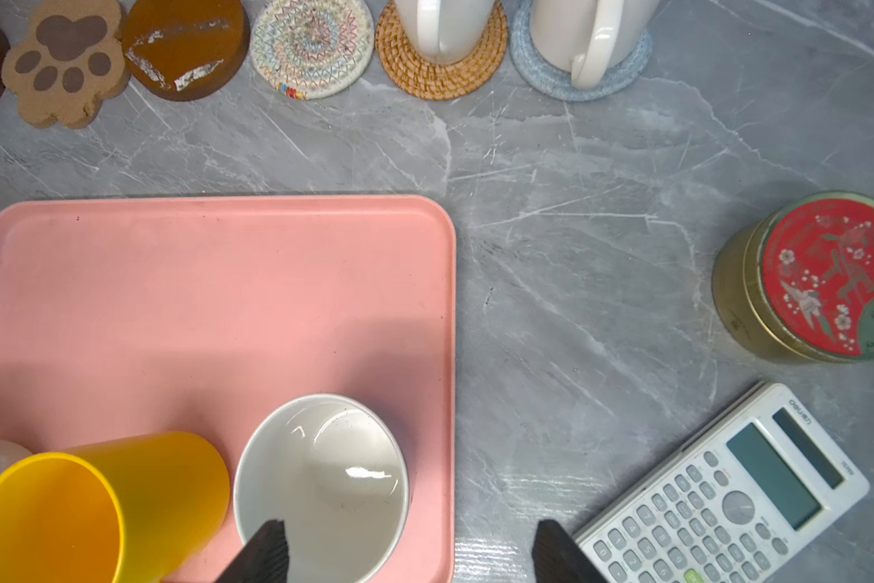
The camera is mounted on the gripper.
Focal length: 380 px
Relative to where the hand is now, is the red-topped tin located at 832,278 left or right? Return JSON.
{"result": "right"}

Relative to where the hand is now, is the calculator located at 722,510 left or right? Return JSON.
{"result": "right"}

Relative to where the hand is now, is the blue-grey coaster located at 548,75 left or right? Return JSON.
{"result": "right"}

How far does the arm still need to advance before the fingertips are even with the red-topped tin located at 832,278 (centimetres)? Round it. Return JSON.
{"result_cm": 15}

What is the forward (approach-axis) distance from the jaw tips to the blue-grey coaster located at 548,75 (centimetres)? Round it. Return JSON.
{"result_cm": 28}

